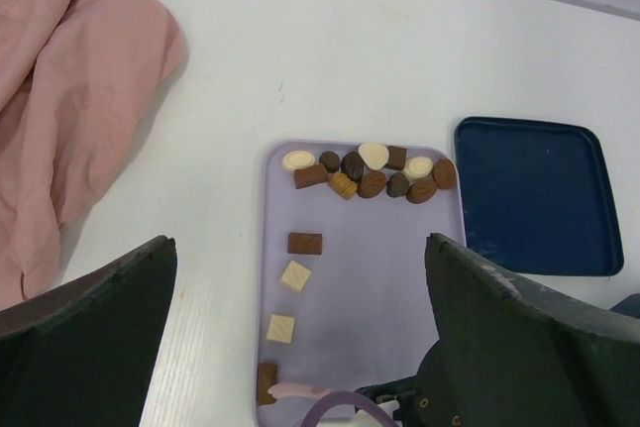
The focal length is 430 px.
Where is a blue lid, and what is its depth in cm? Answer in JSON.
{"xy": [541, 223], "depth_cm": 48.7}
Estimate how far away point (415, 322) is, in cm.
43.8
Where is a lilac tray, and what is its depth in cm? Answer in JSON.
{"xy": [364, 337], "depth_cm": 42.8}
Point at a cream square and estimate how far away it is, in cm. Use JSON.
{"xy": [296, 273], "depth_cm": 42.7}
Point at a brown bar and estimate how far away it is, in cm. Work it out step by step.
Pixel: (302, 243)
Endpoints: (287, 243), (322, 243)
Size in pixels = 322 - 287 = 35 px
Physical size ≈ 3.6 cm
Depth = focal length × physical size / size in pixels = 430 × 3.6 / 35 = 44.2 cm
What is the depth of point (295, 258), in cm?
44.5
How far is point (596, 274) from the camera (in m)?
0.475
